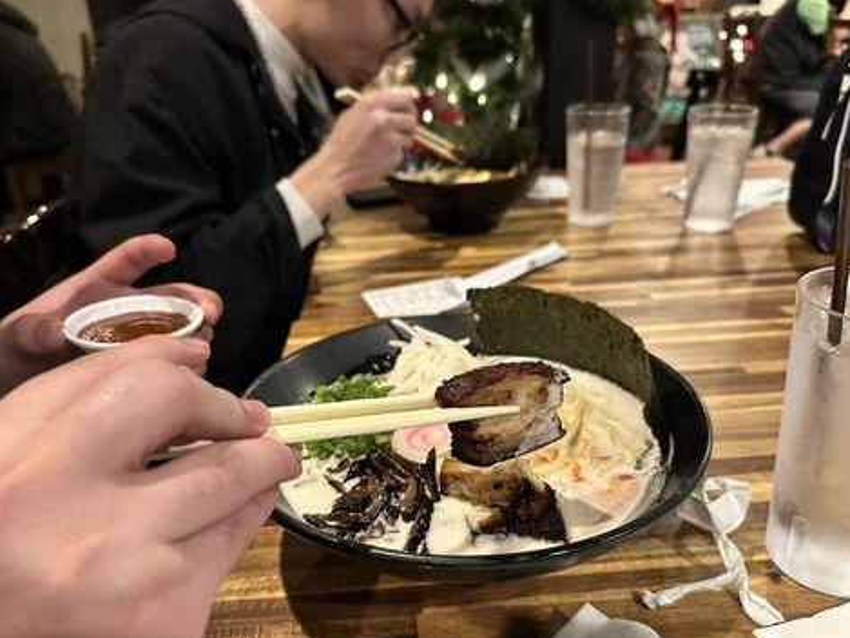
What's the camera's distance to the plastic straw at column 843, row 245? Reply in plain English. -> The plastic straw at column 843, row 245 is at a depth of 41.1 cm.
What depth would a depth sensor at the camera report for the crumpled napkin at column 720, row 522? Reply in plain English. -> The crumpled napkin at column 720, row 522 is at a depth of 47.7 cm.
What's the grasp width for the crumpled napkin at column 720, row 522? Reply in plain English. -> Measured across, the crumpled napkin at column 720, row 522 comes to 4.9 cm.
